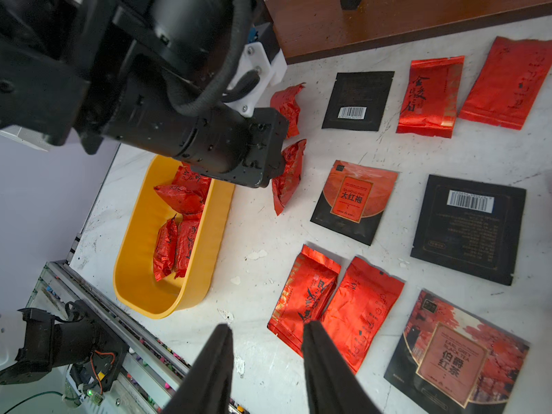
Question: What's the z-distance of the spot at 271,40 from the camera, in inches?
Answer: 8.8 inches.

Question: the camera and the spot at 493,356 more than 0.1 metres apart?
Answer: Yes.

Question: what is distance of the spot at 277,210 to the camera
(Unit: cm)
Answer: 32.8 centimetres.

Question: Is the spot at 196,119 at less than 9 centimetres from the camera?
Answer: No.

